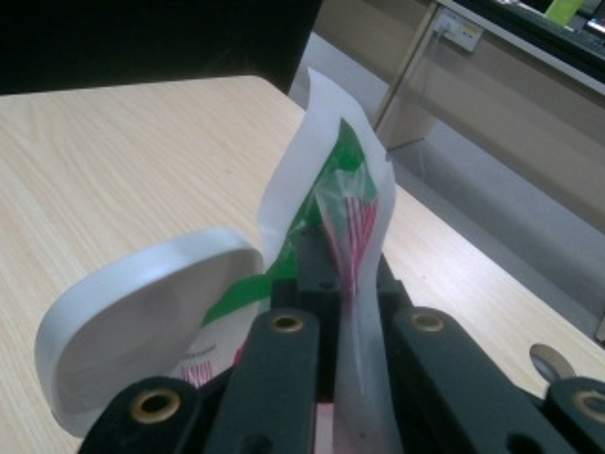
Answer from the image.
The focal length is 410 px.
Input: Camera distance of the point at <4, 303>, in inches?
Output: 10.5in
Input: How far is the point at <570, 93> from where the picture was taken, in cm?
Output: 140.4cm
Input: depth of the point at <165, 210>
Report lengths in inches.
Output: 14.8in
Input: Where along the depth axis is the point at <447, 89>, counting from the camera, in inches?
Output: 65.2in
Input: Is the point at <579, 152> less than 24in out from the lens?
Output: no
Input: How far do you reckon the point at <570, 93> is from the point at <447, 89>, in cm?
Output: 42.4cm
